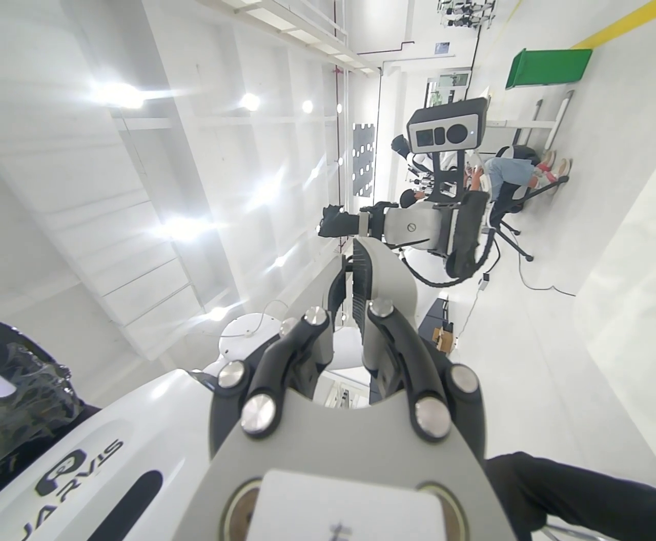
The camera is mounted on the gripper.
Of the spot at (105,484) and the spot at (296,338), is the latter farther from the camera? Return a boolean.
False
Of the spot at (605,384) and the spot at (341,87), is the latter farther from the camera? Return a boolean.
True
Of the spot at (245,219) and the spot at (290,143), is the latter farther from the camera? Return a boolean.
True
